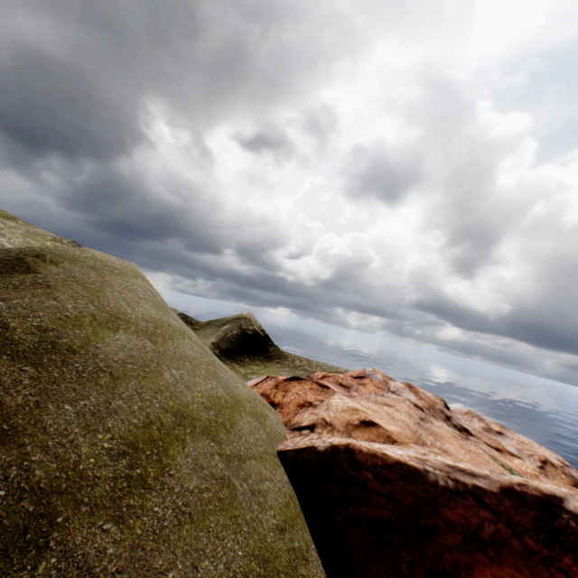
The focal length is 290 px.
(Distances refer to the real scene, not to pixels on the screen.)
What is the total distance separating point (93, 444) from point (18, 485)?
1.16 metres

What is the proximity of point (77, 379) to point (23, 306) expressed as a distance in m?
2.55

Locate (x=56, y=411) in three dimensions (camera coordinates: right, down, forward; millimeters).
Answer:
(-4567, 2403, 5676)

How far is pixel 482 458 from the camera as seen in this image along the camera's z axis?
17.5 meters

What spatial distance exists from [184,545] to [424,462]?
833 centimetres

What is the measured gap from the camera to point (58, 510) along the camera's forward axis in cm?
465

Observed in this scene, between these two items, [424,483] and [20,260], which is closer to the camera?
[20,260]

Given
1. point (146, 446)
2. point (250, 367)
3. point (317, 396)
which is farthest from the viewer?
point (250, 367)

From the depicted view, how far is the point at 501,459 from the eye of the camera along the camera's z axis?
24.9 m

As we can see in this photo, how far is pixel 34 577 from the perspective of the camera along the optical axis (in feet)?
13.3

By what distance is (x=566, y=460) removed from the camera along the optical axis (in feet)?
215

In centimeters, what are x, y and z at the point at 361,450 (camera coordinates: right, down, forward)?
(248, 549, 984)

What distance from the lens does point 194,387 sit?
8820 millimetres

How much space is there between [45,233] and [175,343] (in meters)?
46.8

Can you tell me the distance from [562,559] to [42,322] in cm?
1614

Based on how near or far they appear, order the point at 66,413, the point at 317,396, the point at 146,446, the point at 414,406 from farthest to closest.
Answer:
the point at 414,406 > the point at 317,396 > the point at 146,446 > the point at 66,413

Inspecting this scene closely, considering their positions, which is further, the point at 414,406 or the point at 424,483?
the point at 414,406

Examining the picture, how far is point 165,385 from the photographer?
7980 mm

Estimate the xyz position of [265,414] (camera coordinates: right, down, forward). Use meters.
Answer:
(-0.94, 5.13, 11.76)

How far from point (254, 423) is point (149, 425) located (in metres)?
4.36

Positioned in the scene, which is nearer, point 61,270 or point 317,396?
point 61,270

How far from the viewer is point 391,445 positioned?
1108 cm

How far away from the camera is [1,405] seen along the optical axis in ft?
17.3
